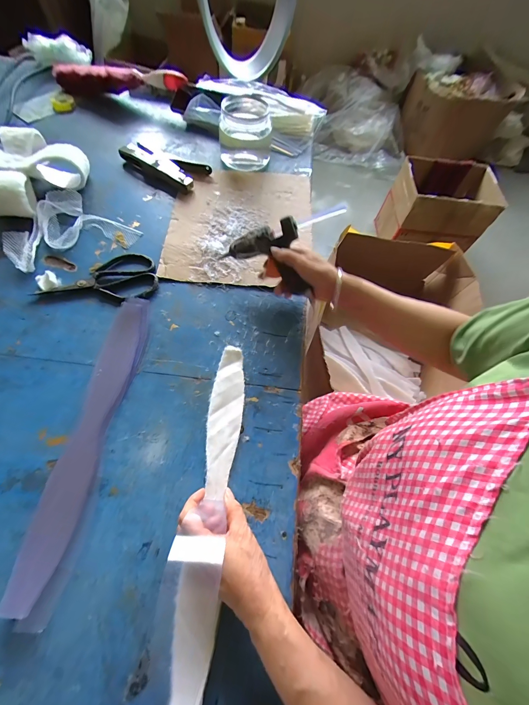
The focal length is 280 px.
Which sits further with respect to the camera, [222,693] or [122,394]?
[122,394]

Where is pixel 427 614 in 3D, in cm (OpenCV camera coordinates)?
(9.3, 15.0, 16.0)

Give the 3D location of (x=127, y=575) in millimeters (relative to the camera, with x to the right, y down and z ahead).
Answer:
(-148, 241, 302)

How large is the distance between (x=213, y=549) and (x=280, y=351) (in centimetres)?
26.3

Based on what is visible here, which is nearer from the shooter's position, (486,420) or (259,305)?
(486,420)

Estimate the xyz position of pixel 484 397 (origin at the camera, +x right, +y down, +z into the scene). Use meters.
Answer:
(0.167, 0.034, 0.212)

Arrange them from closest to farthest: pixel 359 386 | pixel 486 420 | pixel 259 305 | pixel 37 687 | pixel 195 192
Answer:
pixel 486 420 < pixel 37 687 < pixel 259 305 < pixel 195 192 < pixel 359 386

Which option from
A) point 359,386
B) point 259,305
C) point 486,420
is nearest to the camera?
point 486,420

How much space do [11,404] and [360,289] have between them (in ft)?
1.657

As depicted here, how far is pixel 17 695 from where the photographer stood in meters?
0.259

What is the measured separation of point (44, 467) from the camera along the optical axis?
1.129ft

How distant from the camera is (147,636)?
28.3cm

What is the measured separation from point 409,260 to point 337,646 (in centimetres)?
106.5

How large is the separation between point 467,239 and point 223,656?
1.878 meters

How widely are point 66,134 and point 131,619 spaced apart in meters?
0.961

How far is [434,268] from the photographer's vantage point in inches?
40.97

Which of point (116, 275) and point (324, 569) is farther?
point (116, 275)

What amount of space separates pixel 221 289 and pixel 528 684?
1.560 ft

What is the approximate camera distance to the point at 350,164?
222.2cm

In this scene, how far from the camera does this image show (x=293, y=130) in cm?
74.3

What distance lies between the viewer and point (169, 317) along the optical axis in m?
0.447

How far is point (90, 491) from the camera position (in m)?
0.337

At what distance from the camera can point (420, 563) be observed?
0.578 ft
